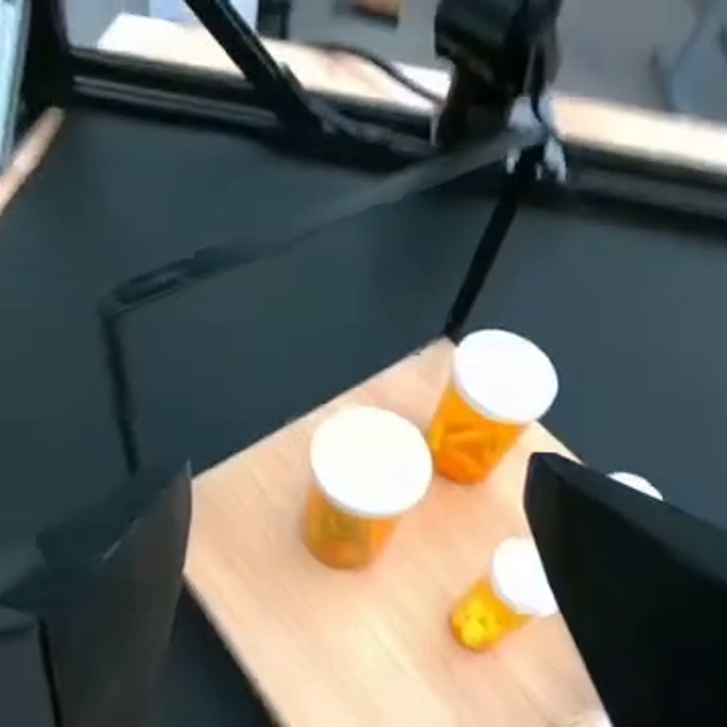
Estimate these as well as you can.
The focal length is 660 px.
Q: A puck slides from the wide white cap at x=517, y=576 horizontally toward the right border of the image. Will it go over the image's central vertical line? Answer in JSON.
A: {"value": "no"}
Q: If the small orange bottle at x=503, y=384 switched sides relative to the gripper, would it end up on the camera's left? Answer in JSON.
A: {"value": "yes"}
